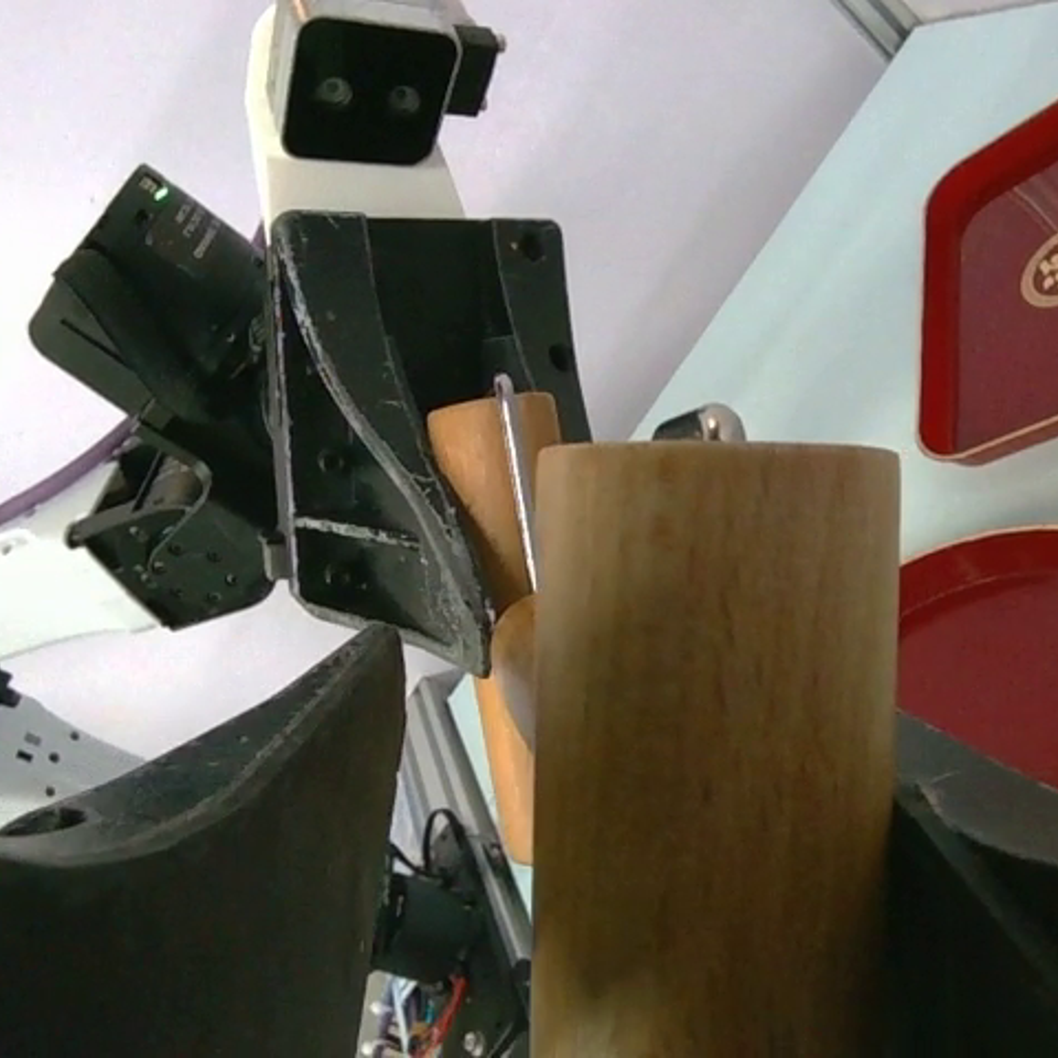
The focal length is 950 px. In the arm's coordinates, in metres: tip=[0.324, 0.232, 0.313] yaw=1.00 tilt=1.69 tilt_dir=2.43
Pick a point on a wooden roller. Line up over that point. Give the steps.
Wooden roller: at (719, 545)
Spot straight below the gripper: right of the picture
Error right in the picture ≈ 0.053 m, after correcting for the viewing angle (in raw pixels, the point is left of the landing spot)
Error up in the picture ≈ -0.048 m
Picture right, in the arm's axes = (cos(yaw), sin(yaw)) = (cos(1.00), sin(1.00)) = (0.540, 0.841)
Picture up, in the arm's axes = (-sin(yaw), cos(yaw)) = (-0.841, 0.540)
Move = error right * picture right + error up * picture up = 0.053 * (0.540, 0.841) + (-0.048) * (-0.841, 0.540) = (0.069, 0.019) m
New position = tip + move = (0.324, 0.232) + (0.069, 0.019) = (0.393, 0.251) m
Distance to move = sqrt(0.069^2 + 0.019^2) = 0.072 m
Lined up already (within 0.02 m)? 0.072 >= 0.02, so no
